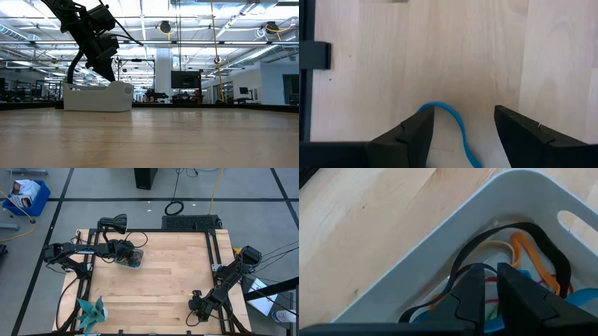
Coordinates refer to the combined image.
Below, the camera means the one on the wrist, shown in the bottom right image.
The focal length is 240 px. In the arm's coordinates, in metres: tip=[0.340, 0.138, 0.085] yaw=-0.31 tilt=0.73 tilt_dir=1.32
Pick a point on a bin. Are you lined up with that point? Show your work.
Bin: at (544, 198)
Going straight down, the gripper lands at: (484, 292)
Gap right in the image ≈ 0.038 m
Gap up in the image ≈ 0.050 m
Image right, in the arm's axes = (cos(yaw), sin(yaw)) = (cos(-0.31), sin(-0.31)) = (0.952, -0.305)
Image up, in the arm's axes = (-sin(yaw), cos(yaw)) = (0.305, 0.952)
Move = gap right * image right + gap up * image up = 0.038 * (0.952, -0.305) + 0.050 * (0.305, 0.952) = (0.051, 0.036) m
New position = tip + move = (0.340, 0.138) + (0.051, 0.036) = (0.391, 0.174) m
Length of the move = sqrt(0.051^2 + 0.036^2) = 0.062 m
Lined up (within 0.02 m)? 0.062 >= 0.02, so no
